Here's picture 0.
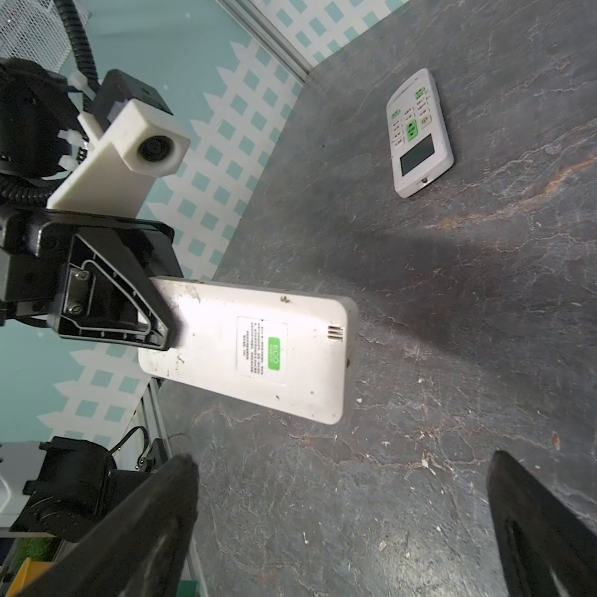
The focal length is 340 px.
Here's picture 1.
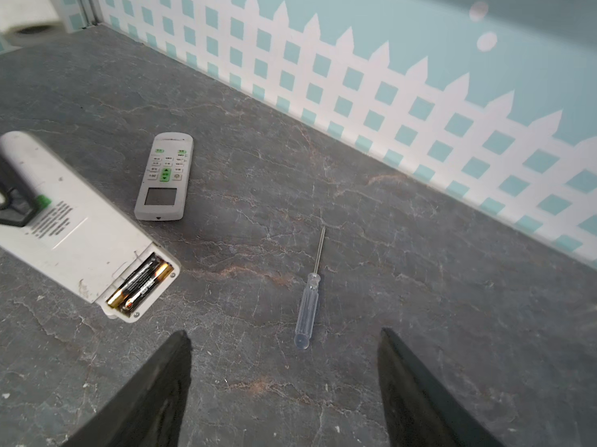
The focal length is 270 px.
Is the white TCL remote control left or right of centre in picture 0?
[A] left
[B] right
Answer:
[B] right
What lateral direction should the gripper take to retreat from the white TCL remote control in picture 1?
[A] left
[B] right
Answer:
[B] right
